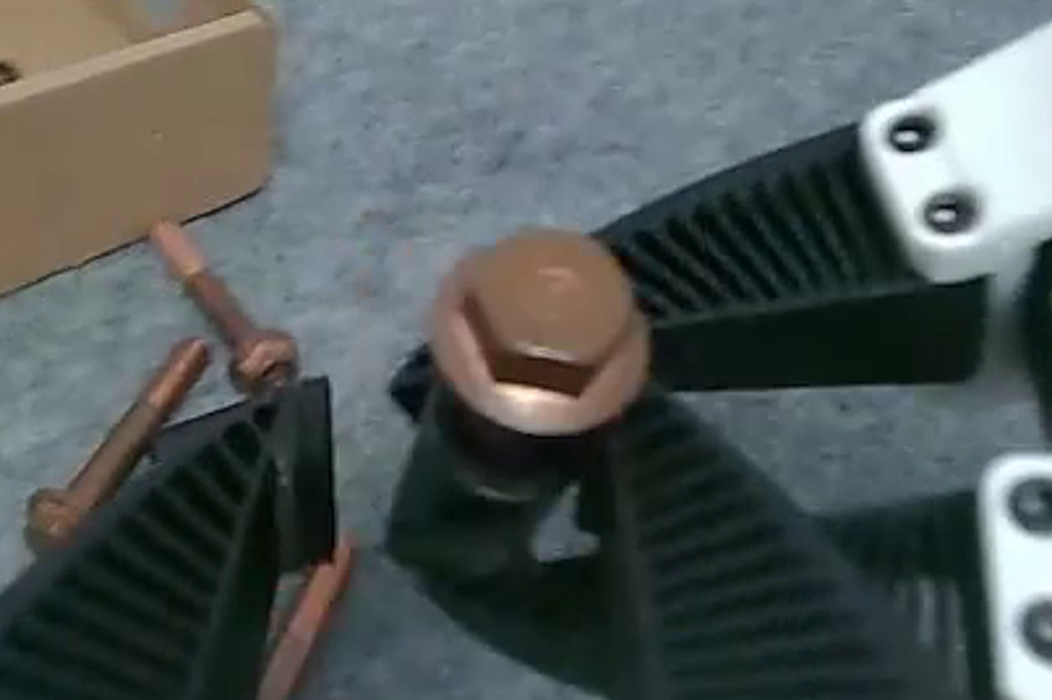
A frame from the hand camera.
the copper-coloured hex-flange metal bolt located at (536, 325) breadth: 2.0 cm.
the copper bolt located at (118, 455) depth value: 28.3 cm.
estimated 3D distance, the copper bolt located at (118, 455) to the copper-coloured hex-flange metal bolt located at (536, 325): 19.6 cm.
